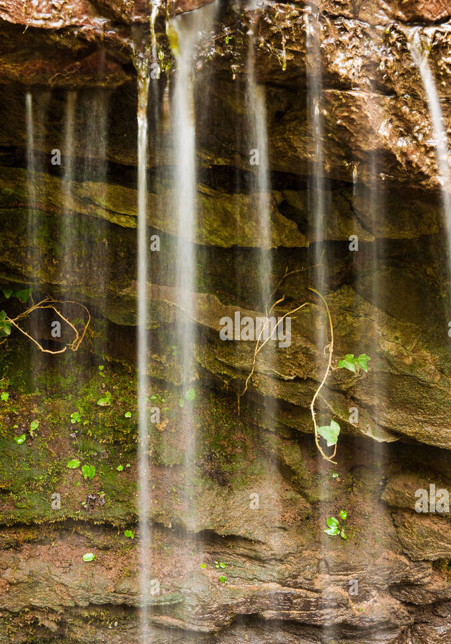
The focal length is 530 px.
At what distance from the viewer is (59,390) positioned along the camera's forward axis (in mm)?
5096

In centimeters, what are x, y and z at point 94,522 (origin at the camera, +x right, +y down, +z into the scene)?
(-121, 186, 483)

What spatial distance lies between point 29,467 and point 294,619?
9.15 ft

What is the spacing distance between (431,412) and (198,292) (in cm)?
224

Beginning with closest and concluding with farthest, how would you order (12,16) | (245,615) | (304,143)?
1. (12,16)
2. (304,143)
3. (245,615)

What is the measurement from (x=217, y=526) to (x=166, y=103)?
3493mm

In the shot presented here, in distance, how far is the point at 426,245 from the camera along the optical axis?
4.27 meters

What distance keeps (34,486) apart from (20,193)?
260 centimetres

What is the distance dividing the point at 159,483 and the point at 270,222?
2.57 meters

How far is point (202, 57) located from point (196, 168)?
33.4 inches

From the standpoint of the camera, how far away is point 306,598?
14.7 feet

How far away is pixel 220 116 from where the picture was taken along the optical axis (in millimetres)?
3754

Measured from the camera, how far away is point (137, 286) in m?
4.66

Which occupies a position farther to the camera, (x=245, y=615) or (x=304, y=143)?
(x=245, y=615)

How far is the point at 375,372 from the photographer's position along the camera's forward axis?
4464mm

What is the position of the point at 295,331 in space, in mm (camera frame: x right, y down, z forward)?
(615, 92, 4603)

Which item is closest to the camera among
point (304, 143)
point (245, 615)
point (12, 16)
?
point (12, 16)

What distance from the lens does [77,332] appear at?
5.08m

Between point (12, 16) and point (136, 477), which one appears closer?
point (12, 16)

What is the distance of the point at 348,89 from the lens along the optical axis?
3.31 m

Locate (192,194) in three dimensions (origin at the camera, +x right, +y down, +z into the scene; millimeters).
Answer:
(-254, -985, 4212)

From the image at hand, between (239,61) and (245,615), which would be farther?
(245,615)

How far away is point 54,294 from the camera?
16.1 feet
